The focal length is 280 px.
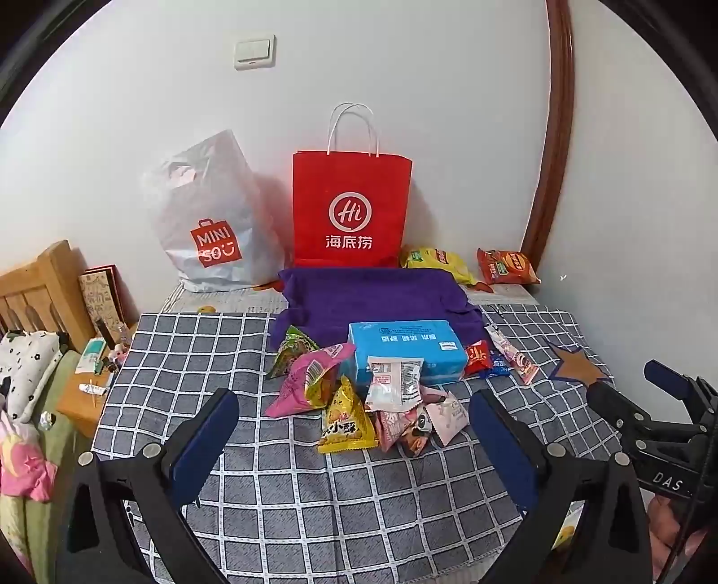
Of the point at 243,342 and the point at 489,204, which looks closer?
the point at 243,342

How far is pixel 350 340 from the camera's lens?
0.38 metres

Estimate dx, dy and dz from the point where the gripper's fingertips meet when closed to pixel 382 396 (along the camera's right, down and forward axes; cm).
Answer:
(3.1, 5.8, 16.0)

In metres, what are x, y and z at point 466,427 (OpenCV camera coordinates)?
(0.147, 0.151, 0.318)

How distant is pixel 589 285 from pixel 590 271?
3.6 centimetres

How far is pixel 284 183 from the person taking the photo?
0.56 m

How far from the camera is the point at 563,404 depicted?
12.98 inches

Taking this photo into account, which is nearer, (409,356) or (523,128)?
(409,356)

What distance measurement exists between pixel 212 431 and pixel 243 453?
0.23 m

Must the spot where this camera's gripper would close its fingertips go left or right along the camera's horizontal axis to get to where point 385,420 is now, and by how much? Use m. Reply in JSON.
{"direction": "right", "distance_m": 0.034}

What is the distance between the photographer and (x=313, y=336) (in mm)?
408

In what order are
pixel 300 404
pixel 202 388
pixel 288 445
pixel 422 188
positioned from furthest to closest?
pixel 422 188 > pixel 202 388 > pixel 300 404 > pixel 288 445

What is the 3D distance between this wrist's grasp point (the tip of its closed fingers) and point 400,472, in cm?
19.8

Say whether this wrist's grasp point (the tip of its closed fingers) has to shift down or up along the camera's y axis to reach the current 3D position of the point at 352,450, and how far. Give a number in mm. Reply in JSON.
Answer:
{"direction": "down", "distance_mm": 121}

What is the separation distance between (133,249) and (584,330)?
1.25m

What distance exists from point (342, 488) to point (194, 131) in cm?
70.9

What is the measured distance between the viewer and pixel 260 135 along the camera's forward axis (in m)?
0.49

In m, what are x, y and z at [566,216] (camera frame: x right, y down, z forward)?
(0.606, -0.273, 0.581)

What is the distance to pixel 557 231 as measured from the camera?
626 mm

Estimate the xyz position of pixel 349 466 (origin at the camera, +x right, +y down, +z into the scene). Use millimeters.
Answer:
(-4, 168, 267)

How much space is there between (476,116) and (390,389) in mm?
665

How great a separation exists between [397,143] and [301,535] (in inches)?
28.02

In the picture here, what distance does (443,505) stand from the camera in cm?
23.1

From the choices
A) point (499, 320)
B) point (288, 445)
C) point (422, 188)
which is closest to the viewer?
point (288, 445)

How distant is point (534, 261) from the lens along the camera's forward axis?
732 millimetres

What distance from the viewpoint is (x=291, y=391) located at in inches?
12.10

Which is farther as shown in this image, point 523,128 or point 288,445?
point 523,128
